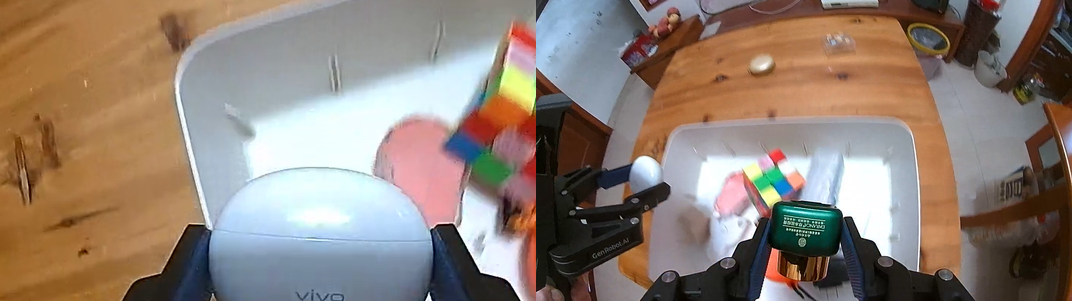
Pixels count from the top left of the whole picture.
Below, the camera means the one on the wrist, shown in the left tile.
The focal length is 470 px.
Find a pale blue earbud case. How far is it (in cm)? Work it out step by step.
Location: (320, 269)
Edges: (209, 261), (432, 261)
Size in the image = 432 − 209 = 223 px
True size ≈ 4.9 cm
Distance from the camera = focal length × true size / size in the image = 470 × 4.9 / 223 = 10.3 cm
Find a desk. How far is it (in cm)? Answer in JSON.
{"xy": [72, 3], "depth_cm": 29.4}
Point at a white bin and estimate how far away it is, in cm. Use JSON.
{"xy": [240, 79], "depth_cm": 21.0}
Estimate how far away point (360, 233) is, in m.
0.097
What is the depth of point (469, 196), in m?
0.234
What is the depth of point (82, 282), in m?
0.237
